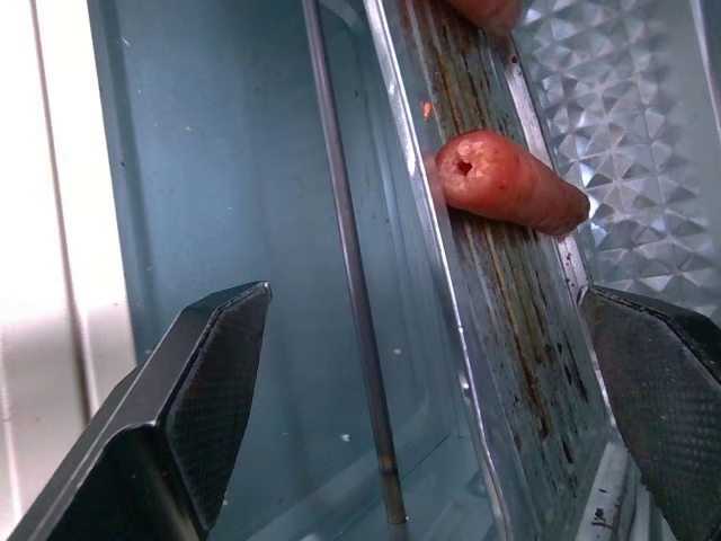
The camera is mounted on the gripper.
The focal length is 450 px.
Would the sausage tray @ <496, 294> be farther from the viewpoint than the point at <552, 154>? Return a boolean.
False
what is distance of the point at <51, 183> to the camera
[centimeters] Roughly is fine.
11 centimeters
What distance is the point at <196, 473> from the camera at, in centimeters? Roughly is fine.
6 centimeters
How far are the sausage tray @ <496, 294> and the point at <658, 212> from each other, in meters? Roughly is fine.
0.13 meters
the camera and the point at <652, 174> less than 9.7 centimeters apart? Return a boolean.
False
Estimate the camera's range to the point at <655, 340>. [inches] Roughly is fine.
3 inches
